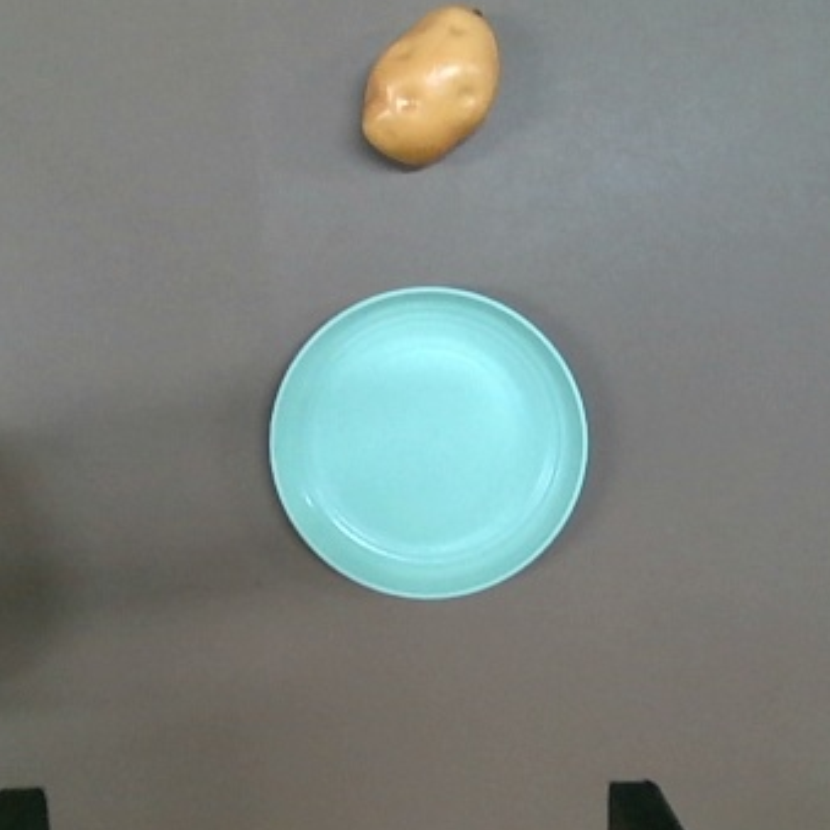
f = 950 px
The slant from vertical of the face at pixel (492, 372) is 84 degrees.
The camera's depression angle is 81 degrees.
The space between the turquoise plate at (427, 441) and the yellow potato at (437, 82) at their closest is 7.3 cm.
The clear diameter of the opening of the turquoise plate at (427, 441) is 18.2 cm.
